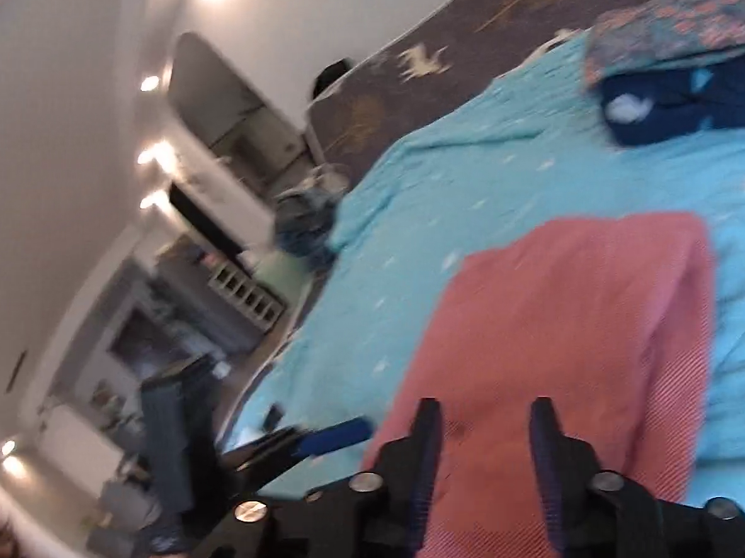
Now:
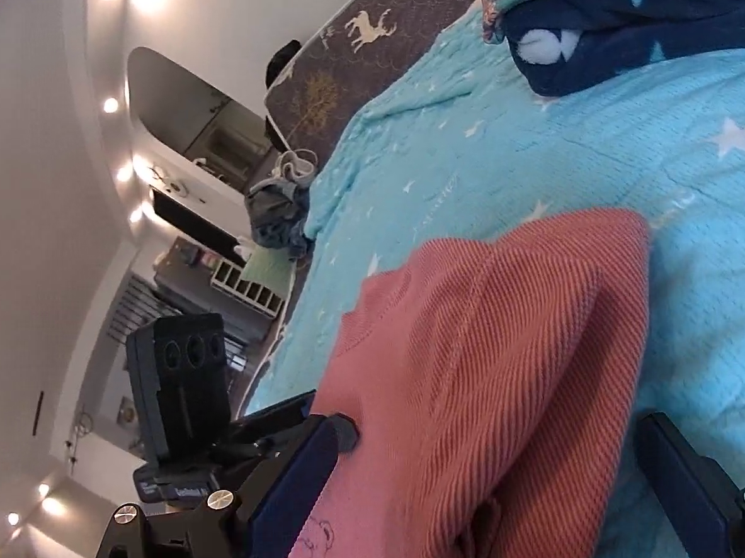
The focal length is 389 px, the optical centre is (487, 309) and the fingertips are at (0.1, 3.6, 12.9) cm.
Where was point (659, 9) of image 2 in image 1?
[711, 95]
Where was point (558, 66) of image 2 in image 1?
[633, 125]
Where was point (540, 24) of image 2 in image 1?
[627, 93]
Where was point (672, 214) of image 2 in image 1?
[713, 224]
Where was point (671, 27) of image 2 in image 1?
[716, 108]
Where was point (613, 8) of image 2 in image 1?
[680, 90]
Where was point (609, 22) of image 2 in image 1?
[675, 99]
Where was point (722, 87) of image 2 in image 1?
out of view
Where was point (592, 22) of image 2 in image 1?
[663, 97]
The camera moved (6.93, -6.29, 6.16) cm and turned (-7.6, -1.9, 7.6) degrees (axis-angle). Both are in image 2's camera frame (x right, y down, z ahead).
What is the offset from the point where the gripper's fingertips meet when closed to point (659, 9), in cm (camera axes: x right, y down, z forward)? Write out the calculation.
Same point in image 1: (711, 95)
Lens distortion: too large to triangulate
Estimated depth ~ 15.4 cm
Right of the camera ~ 9.7 cm
Down from the camera ~ -16.9 cm
Offset = (right, down, depth) - fingertips = (9.7, -16.9, 15.4) - (0.1, 3.6, 12.9) = (9.6, -20.5, 2.5) cm
If I closed now, would that point be between the fingertips? no
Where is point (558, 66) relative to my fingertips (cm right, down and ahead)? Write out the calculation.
Same point in image 1: (633, 125)
Lens distortion: too large to triangulate
Estimated depth ~ 21.8 cm
Right of the camera ~ 4.7 cm
Down from the camera ~ -16.1 cm
Offset = (right, down, depth) - fingertips = (4.7, -16.1, 21.8) - (0.1, 3.6, 12.9) = (4.6, -19.7, 8.9) cm
If I closed now, would that point be between the fingertips? no
